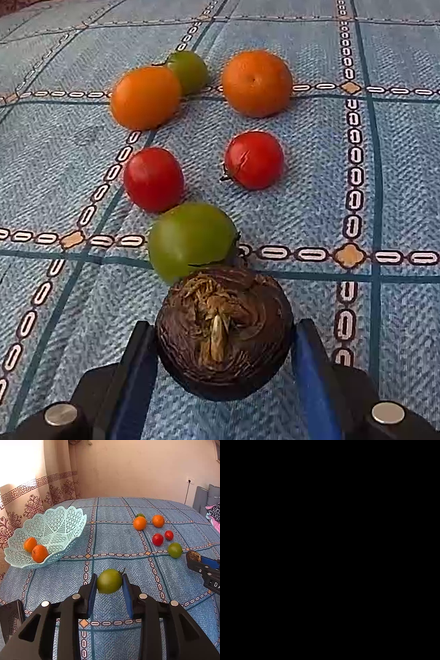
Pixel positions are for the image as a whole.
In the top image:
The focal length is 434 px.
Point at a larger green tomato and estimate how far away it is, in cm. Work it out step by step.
Pixel: (191, 238)
Opposite edges: (148, 255), (232, 221)
Apparent size = √((232 − 148)² + (255 − 221)²) = 91 px
Real size ≈ 3.4 cm
Distance from the camera = focal length × real size / apparent size = 434 × 3.4 / 91 = 16.2 cm
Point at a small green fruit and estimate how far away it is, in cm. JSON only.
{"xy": [189, 70], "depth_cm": 25.9}
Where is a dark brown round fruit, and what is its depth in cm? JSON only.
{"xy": [223, 331], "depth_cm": 10.6}
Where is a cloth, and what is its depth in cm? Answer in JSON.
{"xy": [438, 169], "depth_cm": 19.7}
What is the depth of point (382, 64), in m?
0.267
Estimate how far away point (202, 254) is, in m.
0.152
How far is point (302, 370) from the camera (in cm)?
10.2
